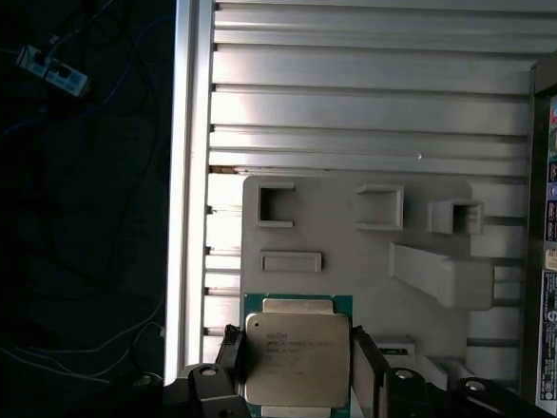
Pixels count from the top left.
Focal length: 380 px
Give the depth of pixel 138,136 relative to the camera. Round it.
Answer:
About 47 in.
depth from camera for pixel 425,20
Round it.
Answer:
About 14 in.
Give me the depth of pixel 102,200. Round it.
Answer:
About 47 in.
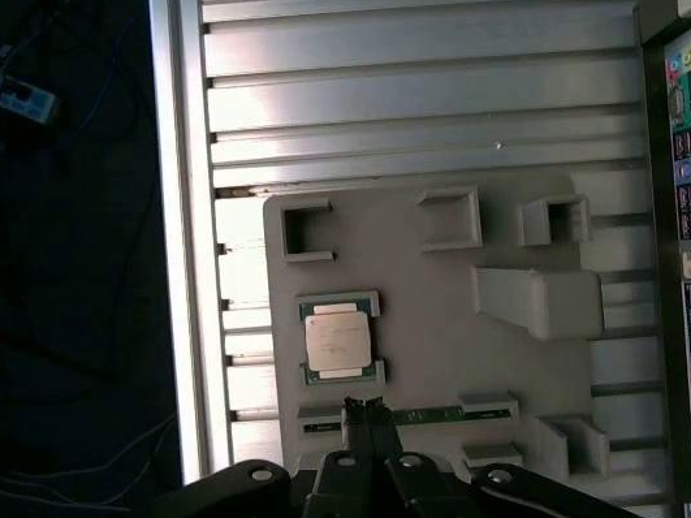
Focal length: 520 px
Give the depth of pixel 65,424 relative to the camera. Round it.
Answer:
About 48 in.
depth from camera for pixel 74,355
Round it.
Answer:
About 48 in.
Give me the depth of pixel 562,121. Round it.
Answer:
About 14 in.
